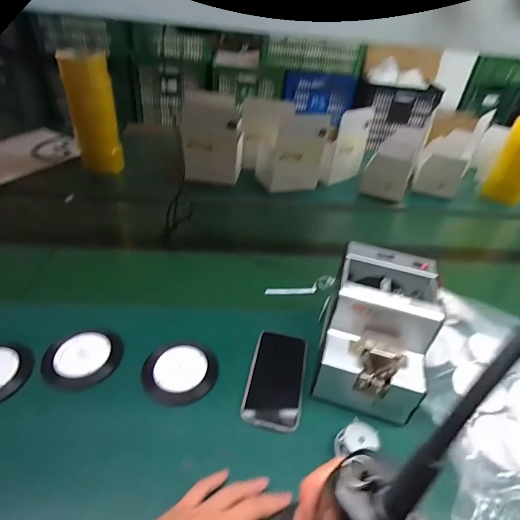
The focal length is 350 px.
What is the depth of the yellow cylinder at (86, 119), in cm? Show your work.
Edge pixels: (80, 51), (104, 174)
Real size ≈ 32.7 cm
Apparent size = √((104 − 80)² + (174 − 51)²) = 125 px
Depth = focal length × real size ÷ apparent size = 350 × 32.7 ÷ 125 = 91.6 cm
